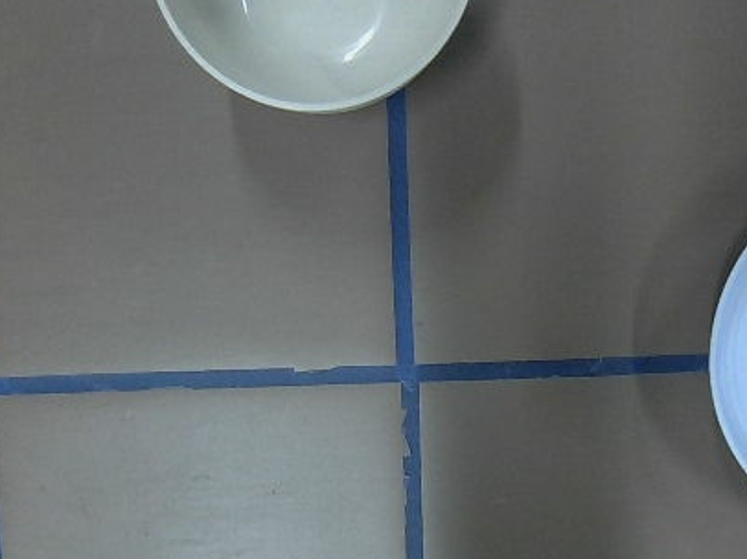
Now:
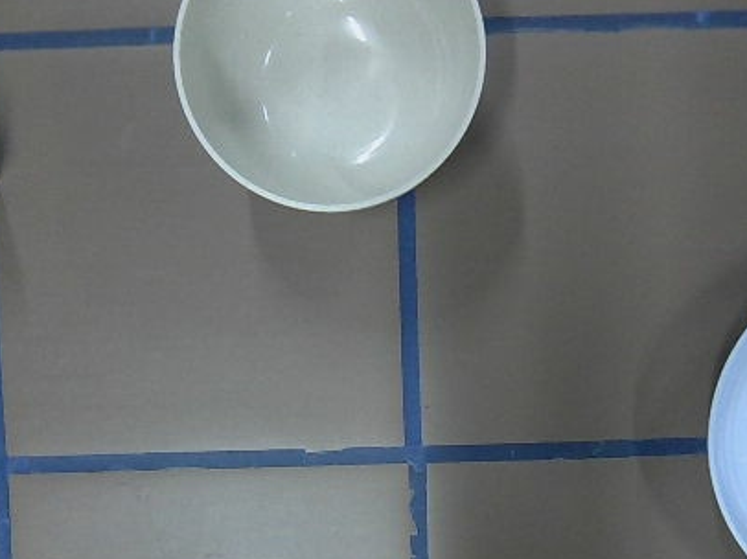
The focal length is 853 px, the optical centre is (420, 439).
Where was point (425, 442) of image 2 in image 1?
[418, 360]
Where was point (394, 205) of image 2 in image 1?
[384, 106]
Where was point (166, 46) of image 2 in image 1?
out of view
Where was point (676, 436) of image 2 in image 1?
[676, 353]
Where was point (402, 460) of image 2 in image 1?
[394, 379]
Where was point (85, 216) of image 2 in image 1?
[57, 121]
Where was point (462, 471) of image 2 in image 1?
[456, 390]
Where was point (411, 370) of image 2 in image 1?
[402, 285]
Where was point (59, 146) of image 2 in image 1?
[27, 45]
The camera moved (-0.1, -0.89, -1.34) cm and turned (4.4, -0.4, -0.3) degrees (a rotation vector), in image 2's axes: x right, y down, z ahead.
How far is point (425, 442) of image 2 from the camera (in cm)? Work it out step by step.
Same point in image 1: (418, 360)
Lens distortion: small
With the camera's turn undone = (418, 360) rotated by (-4.4, 0.4, 0.3) degrees = (424, 426)
Parallax in y = 426 − 442 = -16 px
Pixels from centre = 426 − 439 = -13 px
Depth = (focal length × move down − pixels from centre × move ahead) ÷ parallax = (853 × (-0.89) − (-13) × (-1.34)) ÷ (-16) = (-759.17 − 17.42) ÷ (-16) = -776.59 ÷ (-16) = 48.5 cm
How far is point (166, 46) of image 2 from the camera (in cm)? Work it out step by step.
Same point in image 1: out of view, so can't triangulate
Depth ≈ 47.6 cm
